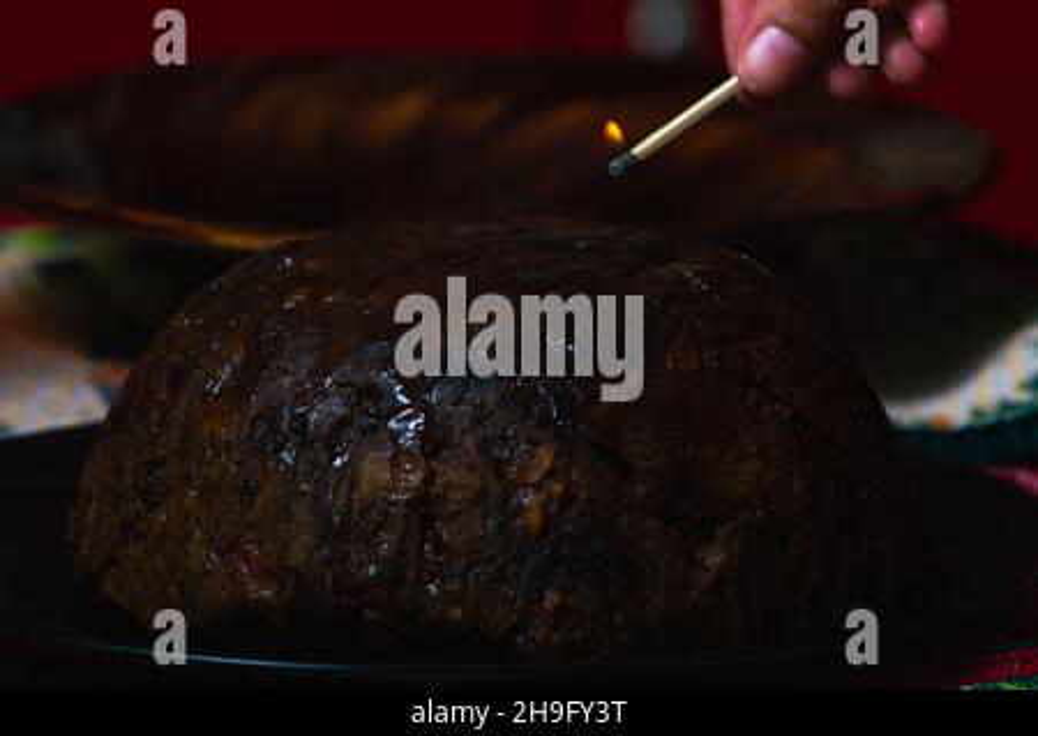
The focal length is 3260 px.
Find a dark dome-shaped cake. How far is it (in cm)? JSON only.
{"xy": [499, 457], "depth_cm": 60.6}
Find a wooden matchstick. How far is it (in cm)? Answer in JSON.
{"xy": [677, 128], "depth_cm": 62.0}
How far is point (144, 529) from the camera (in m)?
0.64
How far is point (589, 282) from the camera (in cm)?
61.7
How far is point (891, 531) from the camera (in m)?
0.64
